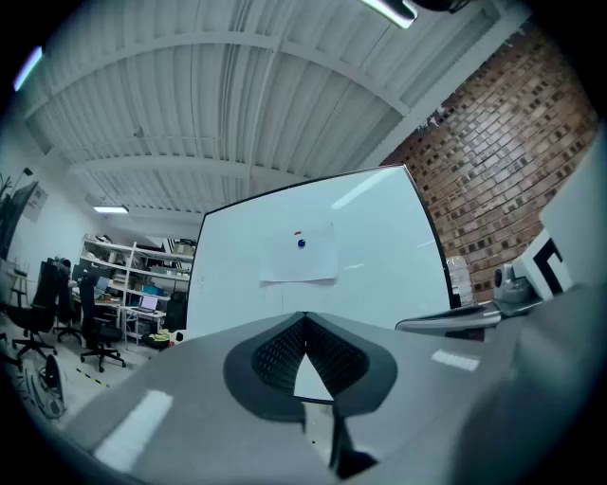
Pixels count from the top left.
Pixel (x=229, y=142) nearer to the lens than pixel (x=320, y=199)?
No.
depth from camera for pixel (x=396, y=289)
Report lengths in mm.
About 376mm.
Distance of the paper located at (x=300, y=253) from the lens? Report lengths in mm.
About 515mm.
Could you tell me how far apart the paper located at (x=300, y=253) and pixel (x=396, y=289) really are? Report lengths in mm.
About 341mm.
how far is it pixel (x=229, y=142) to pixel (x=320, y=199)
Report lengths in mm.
About 1660mm.
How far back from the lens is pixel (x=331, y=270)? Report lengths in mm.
About 458mm.
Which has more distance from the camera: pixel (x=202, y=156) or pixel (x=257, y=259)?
Pixel (x=202, y=156).
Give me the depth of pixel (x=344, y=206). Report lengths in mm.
About 522mm.
